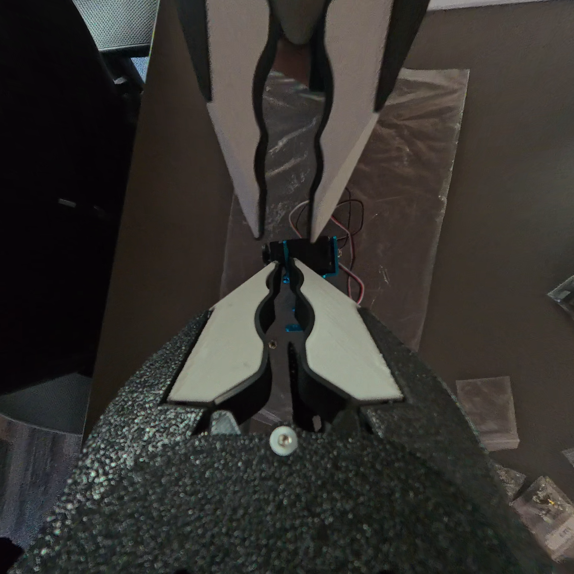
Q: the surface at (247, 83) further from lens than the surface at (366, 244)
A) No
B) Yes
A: A
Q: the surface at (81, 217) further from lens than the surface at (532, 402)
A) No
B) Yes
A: B
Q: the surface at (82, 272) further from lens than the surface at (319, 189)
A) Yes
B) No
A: A
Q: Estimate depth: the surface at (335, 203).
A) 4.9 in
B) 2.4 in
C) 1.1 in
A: A
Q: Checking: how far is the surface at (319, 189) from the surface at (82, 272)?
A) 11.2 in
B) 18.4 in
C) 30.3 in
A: A
